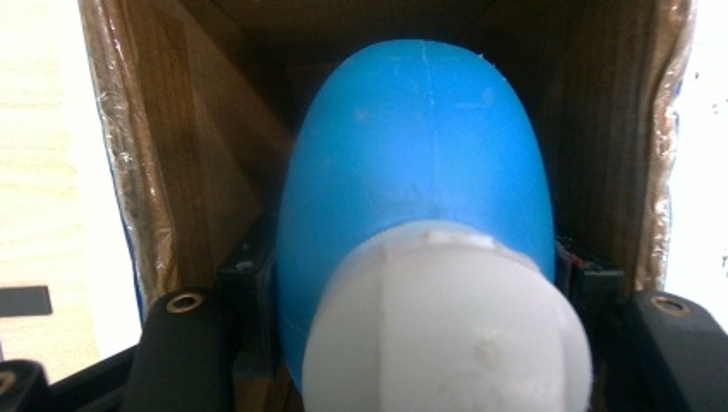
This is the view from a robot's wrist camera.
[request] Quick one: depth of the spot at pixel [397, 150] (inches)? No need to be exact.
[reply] 3 inches.
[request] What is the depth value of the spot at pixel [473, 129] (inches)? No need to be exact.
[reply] 3 inches.
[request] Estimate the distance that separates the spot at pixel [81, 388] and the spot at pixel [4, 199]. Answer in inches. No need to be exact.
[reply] 10 inches.
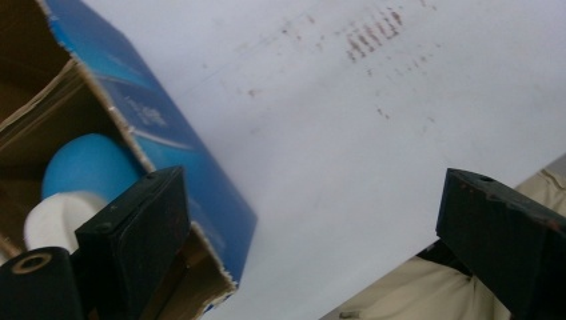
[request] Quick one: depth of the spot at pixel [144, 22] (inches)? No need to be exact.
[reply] 12 inches.
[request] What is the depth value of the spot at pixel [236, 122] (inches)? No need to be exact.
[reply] 12 inches.
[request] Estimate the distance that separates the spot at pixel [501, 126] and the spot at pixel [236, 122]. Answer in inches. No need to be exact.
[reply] 12 inches.
